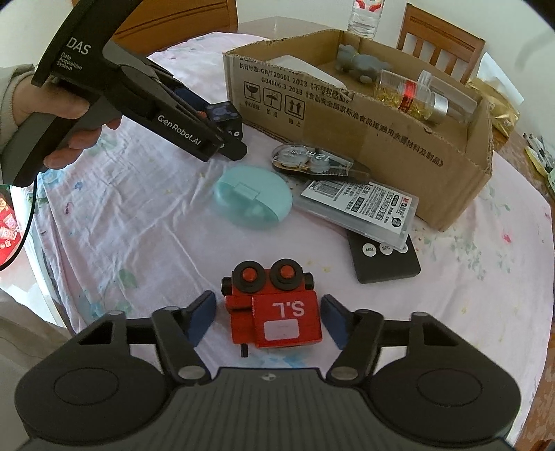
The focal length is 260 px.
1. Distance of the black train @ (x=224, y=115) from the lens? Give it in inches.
Approx. 8.7 in
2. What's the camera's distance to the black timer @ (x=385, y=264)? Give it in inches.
Approx. 6.6 in
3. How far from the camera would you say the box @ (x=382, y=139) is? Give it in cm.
Approx. 16.7 cm
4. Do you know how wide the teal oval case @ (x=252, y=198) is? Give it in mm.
Approx. 59 mm
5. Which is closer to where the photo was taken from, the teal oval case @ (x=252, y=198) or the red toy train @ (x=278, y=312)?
The red toy train
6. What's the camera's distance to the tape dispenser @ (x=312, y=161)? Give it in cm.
Approx. 19.9 cm
